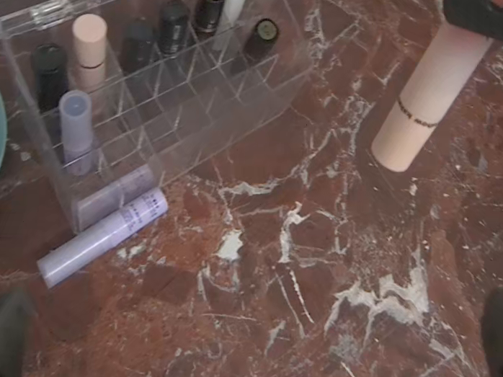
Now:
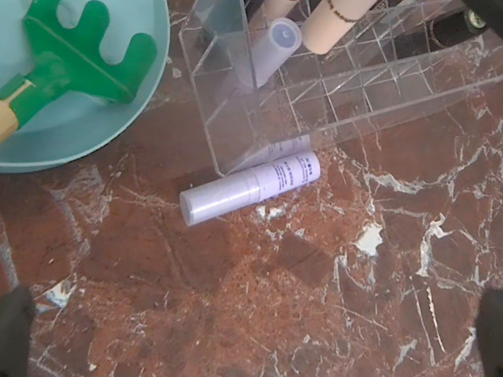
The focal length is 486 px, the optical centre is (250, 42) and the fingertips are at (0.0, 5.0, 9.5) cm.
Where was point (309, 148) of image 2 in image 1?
[154, 185]
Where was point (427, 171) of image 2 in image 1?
[280, 168]
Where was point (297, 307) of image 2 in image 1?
[166, 327]
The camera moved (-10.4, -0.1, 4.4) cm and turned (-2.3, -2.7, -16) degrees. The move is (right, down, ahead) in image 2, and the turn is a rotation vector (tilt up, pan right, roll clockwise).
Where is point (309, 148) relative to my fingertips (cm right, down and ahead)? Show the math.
In image 1: (154, 185)
Lens distortion: small
With the camera's turn undone = (154, 185) rotated by (2.3, 2.7, 16) degrees = (146, 135)
Shift in x = 146 - 309 = -163 px
Pixels from centre = 146 - 250 = -104 px
Depth = (focal length × move right - pixels from centre × move ahead) / shift = (486 × (-10.4) - (-104) × 4.4) / (-163) = (-5054.4 - (-457.6)) / (-163) = -4596.8 / (-163) = 28.2 cm
Right of the camera ≈ 3.4 cm
Down from the camera ≈ 5.8 cm
From the fingertips = (right, down, depth) - fingertips = (3.4, 5.8, 28.2) - (0.0, 5.0, 9.5) = (3.4, 0.8, 18.7) cm
Is that point where the fingertips would close? no
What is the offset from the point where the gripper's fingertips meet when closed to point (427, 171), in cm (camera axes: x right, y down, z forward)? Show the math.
In image 1: (280, 168)
Lens distortion: small
With the camera's turn undone = (280, 168) rotated by (2.3, 2.7, 16) degrees = (269, 154)
Shift in x = 269 - 427 = -158 px
Pixels from centre = 269 - 250 = 19 px
Depth = (focal length × move right - pixels from centre × move ahead) / shift = (486 × (-10.4) - 19 × 4.4) / (-158) = (-5054.4 - 83.6) / (-158) = -5138 / (-158) = 32.5 cm
Right of the camera ≈ 11.9 cm
Down from the camera ≈ 8.1 cm
From the fingertips = (right, down, depth) - fingertips = (11.9, 8.1, 32.5) - (0.0, 5.0, 9.5) = (11.9, 3.1, 23.0) cm
Is that point where the fingertips would close? no
